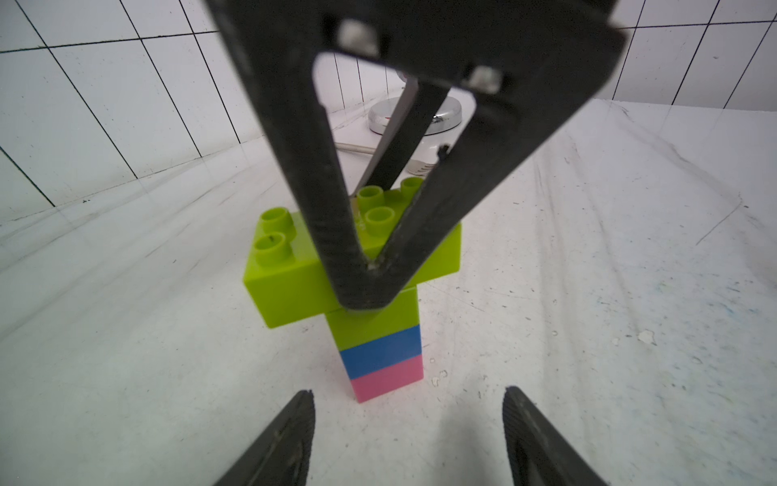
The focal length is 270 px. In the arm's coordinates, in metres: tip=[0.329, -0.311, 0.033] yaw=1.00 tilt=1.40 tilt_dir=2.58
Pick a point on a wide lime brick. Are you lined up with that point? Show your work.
Wide lime brick: pixel (290, 278)
Going straight down, the gripper lands at: (402, 398)
Gap right in the image ≈ -0.025 m
Gap up in the image ≈ 0.005 m
Image right, in the arm's axes = (cos(yaw), sin(yaw)) = (cos(1.00), sin(1.00)) = (0.540, 0.841)
Image up, in the arm's axes = (-sin(yaw), cos(yaw)) = (-0.841, 0.540)
Move = gap right × image right + gap up × image up = -0.025 × (0.540, 0.841) + 0.005 × (-0.841, 0.540) = (-0.018, -0.018) m
New position = tip + move = (0.329, -0.311) + (-0.018, -0.018) = (0.311, -0.329) m
Distance to move = √((-0.018)² + (-0.018)²) = 0.025 m
Lined up (within 0.02 m)? 0.025 ≥ 0.02, so no
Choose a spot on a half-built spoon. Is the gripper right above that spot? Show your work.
Half-built spoon: pixel (381, 348)
Going straight down, the gripper lands at: (402, 398)
Gap right in the image ≈ -0.008 m
Gap up in the image ≈ 0.012 m
Image right, in the arm's axes = (cos(yaw), sin(yaw)) = (cos(1.00), sin(1.00)) = (0.540, 0.841)
Image up, in the arm's axes = (-sin(yaw), cos(yaw)) = (-0.841, 0.540)
Move = gap right × image right + gap up × image up = -0.008 × (0.540, 0.841) + 0.012 × (-0.841, 0.540) = (-0.014, 0.000) m
New position = tip + move = (0.329, -0.311) + (-0.014, 0.000) = (0.315, -0.311) m
Distance to move = √((-0.014)² + 0.000²) = 0.014 m
Lined up (within 0.02 m)? 0.014 < 0.02, so yes
